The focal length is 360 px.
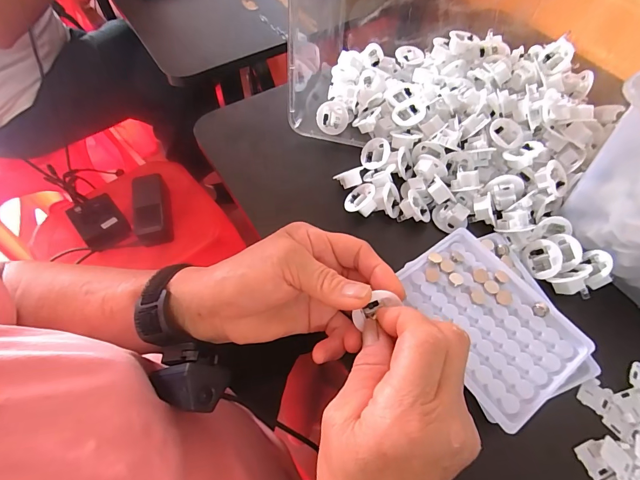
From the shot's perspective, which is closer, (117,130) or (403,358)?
(403,358)

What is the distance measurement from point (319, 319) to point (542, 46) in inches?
14.89

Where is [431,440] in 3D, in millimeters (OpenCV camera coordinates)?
(50, 90, 159)

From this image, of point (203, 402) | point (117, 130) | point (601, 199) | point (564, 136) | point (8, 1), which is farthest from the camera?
point (117, 130)

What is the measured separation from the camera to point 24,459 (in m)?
0.157

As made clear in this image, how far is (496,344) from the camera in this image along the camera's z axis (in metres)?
0.264

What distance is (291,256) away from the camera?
0.227 meters

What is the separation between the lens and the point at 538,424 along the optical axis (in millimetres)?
252

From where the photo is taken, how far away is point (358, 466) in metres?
0.165

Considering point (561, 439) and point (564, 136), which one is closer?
point (561, 439)

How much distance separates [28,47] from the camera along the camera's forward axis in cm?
60.5

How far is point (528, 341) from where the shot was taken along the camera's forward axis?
264mm

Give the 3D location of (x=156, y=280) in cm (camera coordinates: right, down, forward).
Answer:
(-11.8, 2.9, 25.6)

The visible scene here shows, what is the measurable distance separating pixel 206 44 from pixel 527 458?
720 mm

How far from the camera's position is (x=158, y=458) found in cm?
20.2

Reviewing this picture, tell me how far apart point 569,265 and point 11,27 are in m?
0.781

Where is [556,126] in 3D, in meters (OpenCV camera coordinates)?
(0.222, -0.107, 0.335)

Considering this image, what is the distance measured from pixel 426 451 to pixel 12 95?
83.2cm

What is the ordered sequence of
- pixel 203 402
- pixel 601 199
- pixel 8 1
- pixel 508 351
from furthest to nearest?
pixel 8 1, pixel 601 199, pixel 508 351, pixel 203 402

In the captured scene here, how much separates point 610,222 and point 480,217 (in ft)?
0.318

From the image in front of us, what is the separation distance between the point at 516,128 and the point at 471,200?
8.9 cm

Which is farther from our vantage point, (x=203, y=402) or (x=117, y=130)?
(x=117, y=130)

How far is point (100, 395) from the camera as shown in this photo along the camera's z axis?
199 millimetres
